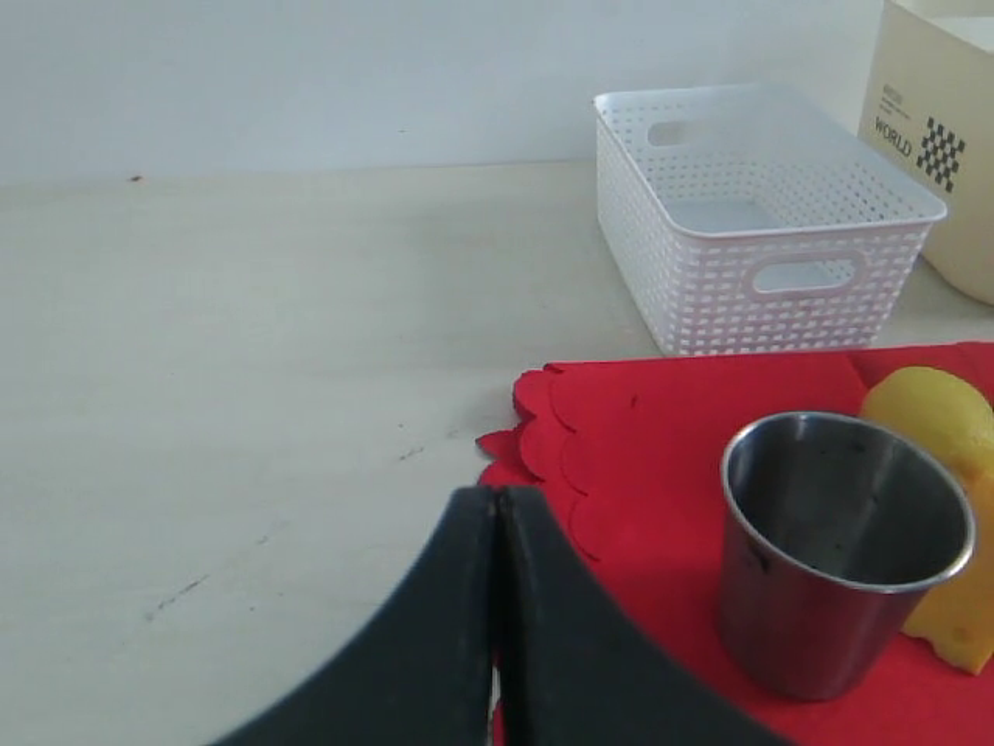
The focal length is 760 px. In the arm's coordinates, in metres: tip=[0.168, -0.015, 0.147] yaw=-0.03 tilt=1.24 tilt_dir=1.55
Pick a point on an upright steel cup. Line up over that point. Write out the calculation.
Upright steel cup: pixel (839, 554)
Spot straight below the gripper: below the image
Error right in the image ~ 0.128 m
Error up in the image ~ 0.105 m
Image right, in the arm's axes = (cos(yaw), sin(yaw)) = (cos(-0.03), sin(-0.03)) = (1.000, -0.030)
Image up, in the arm's axes = (-sin(yaw), cos(yaw)) = (0.030, 1.000)
Move = error right * image right + error up * image up = 0.128 * (1.000, -0.030) + 0.105 * (0.030, 1.000) = (0.131, 0.101) m
Target = tip + move = (0.168, -0.015) + (0.131, 0.101) = (0.299, 0.086) m
Length of the move = sqrt(0.131**2 + 0.101**2) = 0.165 m
Lined up to begin with (within 0.02 m)? 0.165 >= 0.02, so no
